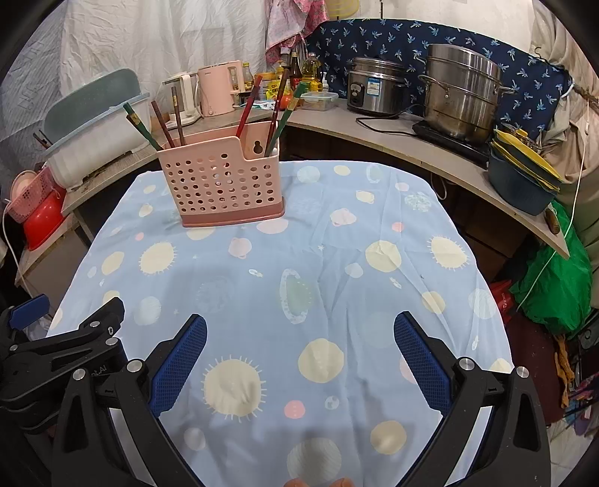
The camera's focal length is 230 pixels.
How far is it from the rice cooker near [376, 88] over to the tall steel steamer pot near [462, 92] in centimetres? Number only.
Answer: 37.4
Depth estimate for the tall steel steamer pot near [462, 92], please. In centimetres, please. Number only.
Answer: 44.0
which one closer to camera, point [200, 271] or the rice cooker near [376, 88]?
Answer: point [200, 271]
